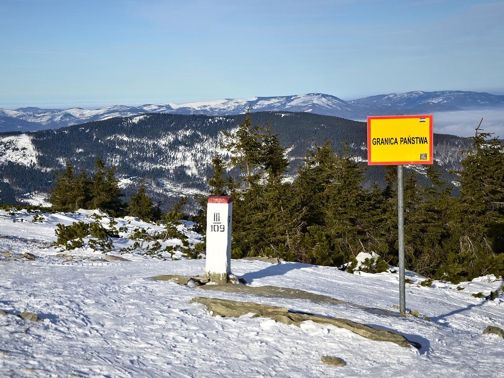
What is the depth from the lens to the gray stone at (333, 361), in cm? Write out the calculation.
Edges: (320, 360), (345, 362)
Physical size across the view ≈ 29.3 cm
Size in the image = √((345 - 320)² + (362 - 360)²) = 25 px
Focal length ≈ 470 px
Depth = focal length · physical size / size in the image = 470 · 29.3 / 25 = 550.8 cm
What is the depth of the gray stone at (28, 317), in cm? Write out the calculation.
Edges: (19, 314), (39, 318)
Physical size across the view ≈ 25.7 cm
Size in the image = √((39 - 19)² + (318 - 314)²) = 20 px
Depth = focal length · physical size / size in the image = 470 · 25.7 / 20 = 604.0 cm
